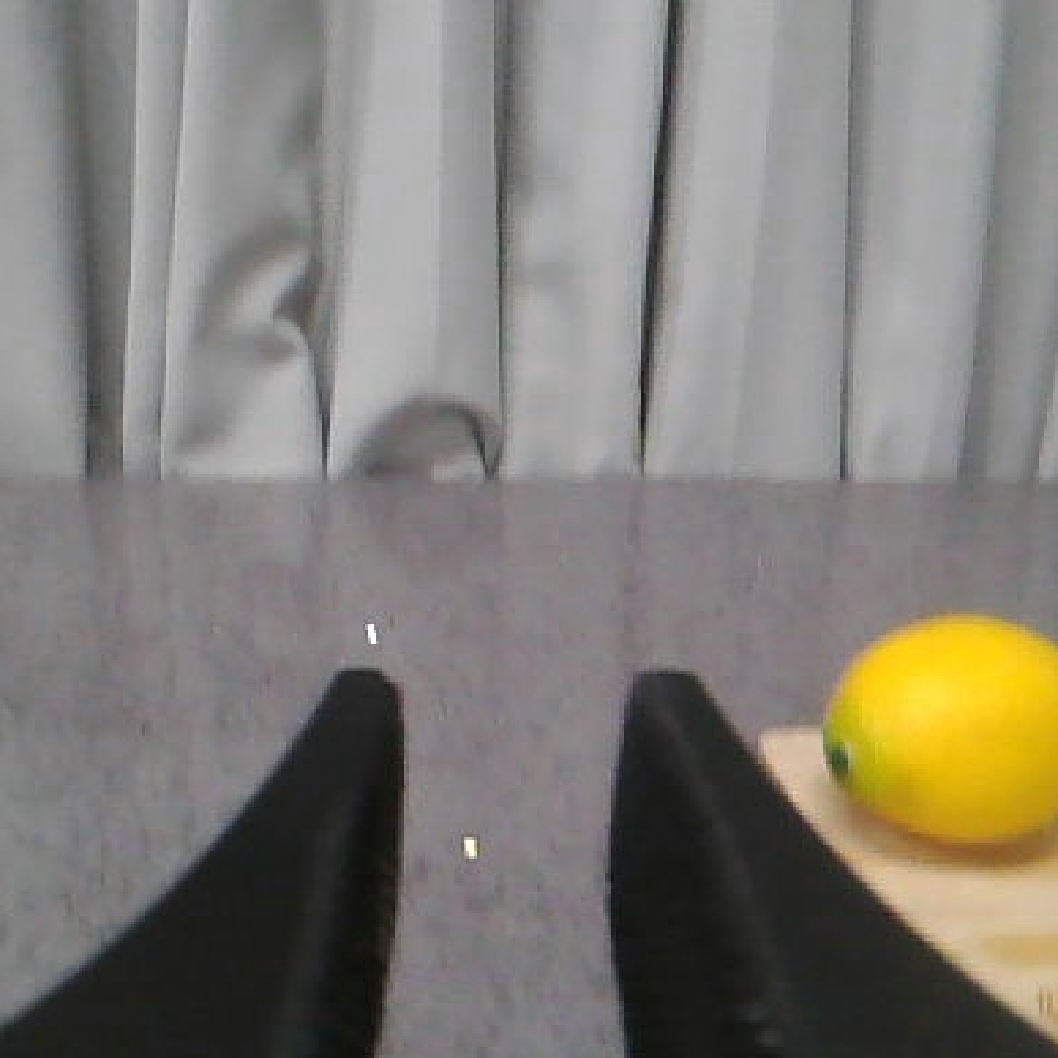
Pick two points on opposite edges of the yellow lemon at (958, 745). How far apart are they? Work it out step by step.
Real span ~ 6.8 cm
Opposite edges: (929, 836), (1000, 621)
Span in pixels = sqrt((1000 - 929)**2 + (836 - 621)**2) = 226 px
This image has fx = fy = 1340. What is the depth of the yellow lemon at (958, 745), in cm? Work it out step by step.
Distance = focal length * real span / span in pixels = 1340 * 6.8 / 226 = 40.3 cm
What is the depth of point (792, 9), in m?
0.706
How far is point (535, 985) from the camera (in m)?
0.369
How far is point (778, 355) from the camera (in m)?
0.766
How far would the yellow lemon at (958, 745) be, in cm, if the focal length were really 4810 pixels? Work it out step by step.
Distance = focal length * real span / span in pixels = 4810 * 6.8 / 226 = 144.7 cm
